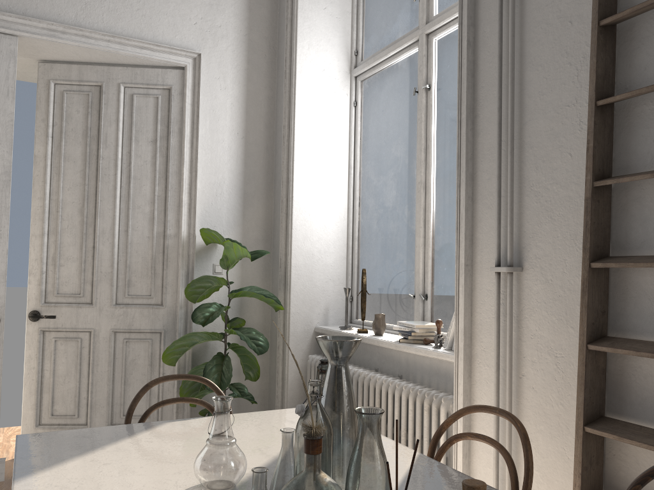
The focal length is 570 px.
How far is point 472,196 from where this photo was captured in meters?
2.42

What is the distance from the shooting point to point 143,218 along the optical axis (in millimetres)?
4096

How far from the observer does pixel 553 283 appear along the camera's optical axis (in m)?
2.03

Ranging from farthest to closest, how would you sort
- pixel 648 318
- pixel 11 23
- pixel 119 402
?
pixel 119 402
pixel 11 23
pixel 648 318

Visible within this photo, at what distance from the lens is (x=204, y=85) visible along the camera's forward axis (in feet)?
13.8

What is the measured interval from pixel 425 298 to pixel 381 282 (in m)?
0.53

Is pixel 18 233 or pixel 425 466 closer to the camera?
pixel 425 466

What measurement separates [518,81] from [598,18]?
1.44 ft

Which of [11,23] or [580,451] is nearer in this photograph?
[580,451]

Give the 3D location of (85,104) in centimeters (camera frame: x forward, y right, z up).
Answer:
(410, -175, 105)

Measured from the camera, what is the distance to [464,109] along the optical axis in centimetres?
248

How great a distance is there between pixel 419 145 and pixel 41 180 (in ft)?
8.75

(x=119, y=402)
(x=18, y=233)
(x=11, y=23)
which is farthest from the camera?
(x=18, y=233)

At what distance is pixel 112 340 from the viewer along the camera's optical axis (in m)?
4.03

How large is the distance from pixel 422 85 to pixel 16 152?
138ft

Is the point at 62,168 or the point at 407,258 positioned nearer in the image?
the point at 407,258

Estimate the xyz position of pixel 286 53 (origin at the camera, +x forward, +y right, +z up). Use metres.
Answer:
(4.23, -0.30, 1.47)

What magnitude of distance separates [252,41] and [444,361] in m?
2.88

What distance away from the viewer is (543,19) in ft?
6.96

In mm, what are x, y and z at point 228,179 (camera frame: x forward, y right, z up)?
(4263, -743, 529)

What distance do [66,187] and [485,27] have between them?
121 inches

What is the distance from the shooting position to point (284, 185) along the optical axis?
417 cm

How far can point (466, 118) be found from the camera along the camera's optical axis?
7.92ft
